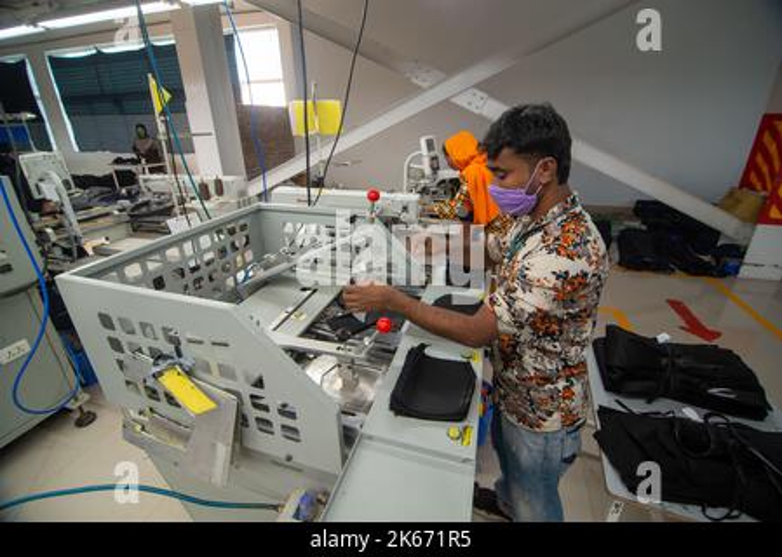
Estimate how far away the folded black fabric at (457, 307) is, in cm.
109.7
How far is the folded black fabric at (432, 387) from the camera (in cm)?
80.7
